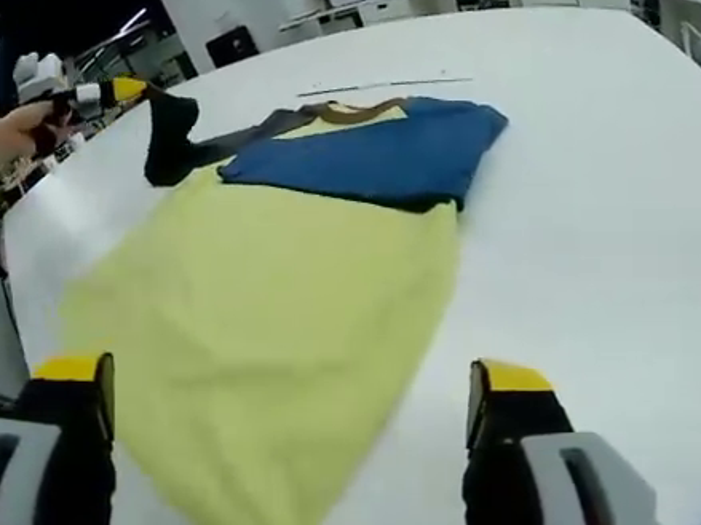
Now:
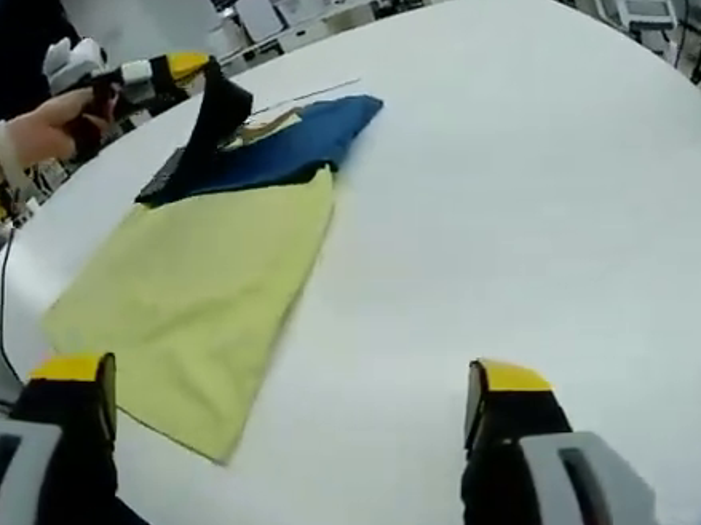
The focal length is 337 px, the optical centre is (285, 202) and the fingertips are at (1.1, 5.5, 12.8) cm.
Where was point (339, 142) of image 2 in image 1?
[467, 171]
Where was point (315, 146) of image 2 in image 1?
[432, 162]
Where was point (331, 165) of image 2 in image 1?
[457, 200]
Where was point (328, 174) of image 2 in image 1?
[451, 210]
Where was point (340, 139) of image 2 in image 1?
[469, 165]
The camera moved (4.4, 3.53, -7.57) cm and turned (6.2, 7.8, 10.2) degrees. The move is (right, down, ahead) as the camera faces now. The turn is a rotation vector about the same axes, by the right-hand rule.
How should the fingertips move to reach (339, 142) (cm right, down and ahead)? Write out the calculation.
Same point in image 1: (467, 171)
Lens distortion: too large to triangulate
Depth ≈ 30.9 cm
Right of the camera = (x - centre x) · depth / focal length = (339 - 285) · 30.9 / 337 = 5.0 cm
Down from the camera = (y - centre y) · depth / focal length = (142 - 202) · 30.9 / 337 = -5.5 cm
From the fingertips = (right, down, depth) - fingertips = (5.0, -5.5, 30.9) - (1.1, 5.5, 12.8) = (3.9, -11.0, 18.1) cm
Between the fingers? no
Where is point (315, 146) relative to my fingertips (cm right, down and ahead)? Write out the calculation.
Same point in image 1: (432, 162)
Lens distortion: too large to triangulate
Depth ≈ 32.8 cm
Right of the camera ≈ 2.9 cm
Down from the camera ≈ -5.6 cm
From the fingertips = (right, down, depth) - fingertips = (2.9, -5.6, 32.8) - (1.1, 5.5, 12.8) = (1.8, -11.1, 20.0) cm
Between the fingers? no
